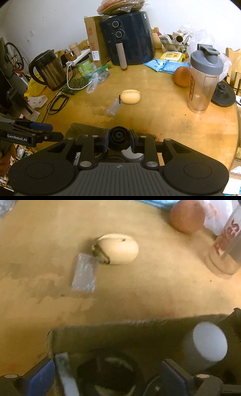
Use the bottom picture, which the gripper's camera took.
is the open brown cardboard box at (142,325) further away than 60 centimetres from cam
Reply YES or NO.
NO
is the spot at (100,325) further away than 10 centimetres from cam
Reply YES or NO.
YES
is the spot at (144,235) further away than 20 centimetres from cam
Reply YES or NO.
YES
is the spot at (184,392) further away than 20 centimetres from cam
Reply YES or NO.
NO
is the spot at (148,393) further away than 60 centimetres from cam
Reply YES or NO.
NO
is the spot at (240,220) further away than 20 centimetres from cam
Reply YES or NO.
YES
